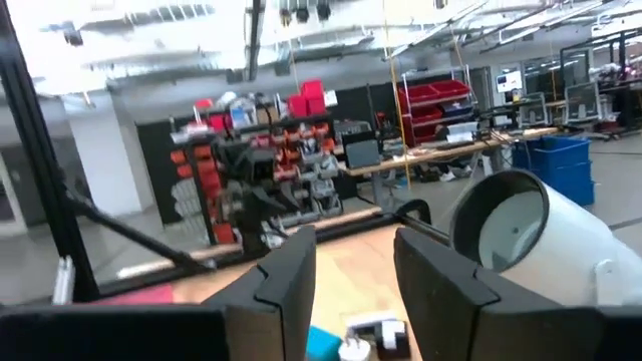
- From where this photo was taken, how far away is point (382, 16)? Measure in meters. A rough figure will do. Answer in JSON.
- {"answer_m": 4.5}
- Compare the depth of point (609, 159) and point (563, 53); which is closer to the camera? Answer in JSON.
- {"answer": "point (609, 159)"}
- Depth of point (284, 155) from the viewer? Measure in meters. A rough figure will do. Answer in JSON.
- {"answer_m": 2.4}
- please estimate depth for point (365, 296)
Measure in meters. A rough figure will do. Answer in JSON.
- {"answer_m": 0.5}
- Answer this for the image: point (108, 44) closer to the camera than point (571, 97)? Answer in JSON.
- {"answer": true}
- Q: distance between point (365, 296) and point (571, 97)? Measure in meters. A rough figure will do. Answer in JSON.
- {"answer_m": 5.9}
- Could you tell me how far apart point (563, 53) and point (609, 159) really are? Measure in meters. A rough figure will do. Answer in JSON.
- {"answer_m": 2.0}
